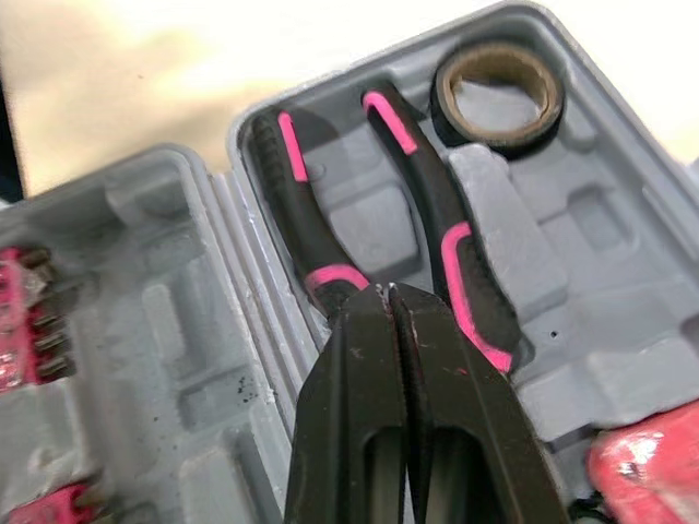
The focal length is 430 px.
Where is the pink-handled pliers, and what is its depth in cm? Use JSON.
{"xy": [437, 234], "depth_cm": 12.4}
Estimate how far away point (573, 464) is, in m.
0.109
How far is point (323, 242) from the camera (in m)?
0.128
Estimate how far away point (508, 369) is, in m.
0.111
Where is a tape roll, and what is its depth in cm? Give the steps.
Location: (499, 92)
Edge pixels: (434, 84), (560, 111)
Apparent size = √((560 - 434)² + (111 - 84)²) = 129 px
True size ≈ 4.2 cm
Distance = focal length · true size / apparent size = 430 · 4.2 / 129 = 14.0 cm
